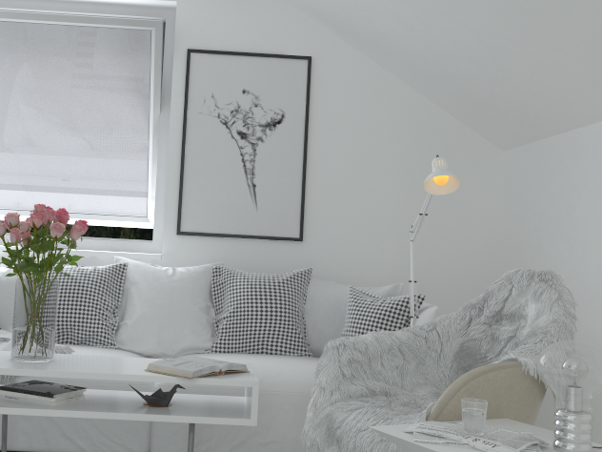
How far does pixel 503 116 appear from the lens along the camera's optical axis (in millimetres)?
4491

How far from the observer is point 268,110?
15.9 feet

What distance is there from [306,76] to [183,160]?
0.86m

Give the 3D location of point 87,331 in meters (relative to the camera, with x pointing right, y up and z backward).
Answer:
(-1.06, -0.52, -4.14)

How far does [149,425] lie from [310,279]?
1207mm

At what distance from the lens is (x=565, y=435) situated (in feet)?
7.22

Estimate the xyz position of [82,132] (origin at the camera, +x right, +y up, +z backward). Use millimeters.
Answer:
(-1311, 563, -4971)

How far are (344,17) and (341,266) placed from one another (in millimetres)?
1395

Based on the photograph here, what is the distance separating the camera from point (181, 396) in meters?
3.41

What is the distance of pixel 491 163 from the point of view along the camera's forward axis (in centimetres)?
500

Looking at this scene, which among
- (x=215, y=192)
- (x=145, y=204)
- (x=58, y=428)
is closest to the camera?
(x=58, y=428)

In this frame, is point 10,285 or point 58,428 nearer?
point 58,428

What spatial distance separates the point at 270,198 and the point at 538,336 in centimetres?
225

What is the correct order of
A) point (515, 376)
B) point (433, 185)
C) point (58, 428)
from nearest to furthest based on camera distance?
1. point (515, 376)
2. point (433, 185)
3. point (58, 428)

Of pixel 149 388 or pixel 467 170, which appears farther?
pixel 467 170

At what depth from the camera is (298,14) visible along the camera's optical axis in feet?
16.0

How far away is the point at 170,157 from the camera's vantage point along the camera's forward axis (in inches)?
188

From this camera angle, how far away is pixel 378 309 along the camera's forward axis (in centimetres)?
405

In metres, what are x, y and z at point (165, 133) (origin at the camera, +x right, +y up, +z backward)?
(-0.80, 0.55, -4.92)

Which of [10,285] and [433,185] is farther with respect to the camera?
[10,285]

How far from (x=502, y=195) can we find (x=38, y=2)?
295 cm

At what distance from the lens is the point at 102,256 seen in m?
4.73

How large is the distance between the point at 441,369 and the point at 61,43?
2874 mm
